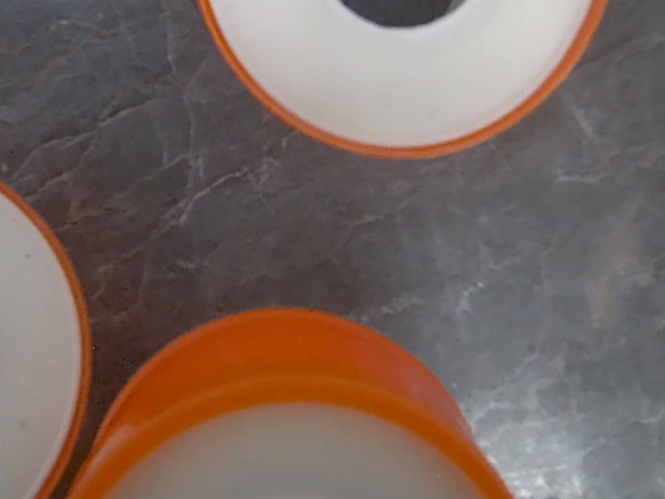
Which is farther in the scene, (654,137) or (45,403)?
(654,137)

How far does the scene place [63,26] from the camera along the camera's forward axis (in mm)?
121

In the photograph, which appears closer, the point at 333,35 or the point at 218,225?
the point at 333,35

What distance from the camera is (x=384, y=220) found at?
0.431ft

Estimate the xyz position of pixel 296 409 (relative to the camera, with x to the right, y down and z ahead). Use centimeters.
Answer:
(-0.5, 1.9, 8.2)

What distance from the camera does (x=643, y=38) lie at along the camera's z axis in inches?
5.06

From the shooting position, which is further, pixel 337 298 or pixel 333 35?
pixel 337 298

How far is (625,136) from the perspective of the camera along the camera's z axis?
0.132 meters

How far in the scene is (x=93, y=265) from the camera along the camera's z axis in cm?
12.9

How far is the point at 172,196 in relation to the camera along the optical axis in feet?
0.419

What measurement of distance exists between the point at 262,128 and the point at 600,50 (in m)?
0.072

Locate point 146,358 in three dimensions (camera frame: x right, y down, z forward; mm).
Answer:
(-41, 22, 133)

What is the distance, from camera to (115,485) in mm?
81

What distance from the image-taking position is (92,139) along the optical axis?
0.125 m

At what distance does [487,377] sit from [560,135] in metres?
0.051

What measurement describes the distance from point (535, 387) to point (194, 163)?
0.086 m

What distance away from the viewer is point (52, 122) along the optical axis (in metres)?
0.124

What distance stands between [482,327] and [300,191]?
48mm

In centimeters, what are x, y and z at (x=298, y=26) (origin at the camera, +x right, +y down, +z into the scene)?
(-0.6, -3.6, 10.1)

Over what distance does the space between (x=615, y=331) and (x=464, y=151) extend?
4.9 centimetres

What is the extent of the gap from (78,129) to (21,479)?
2.51 inches
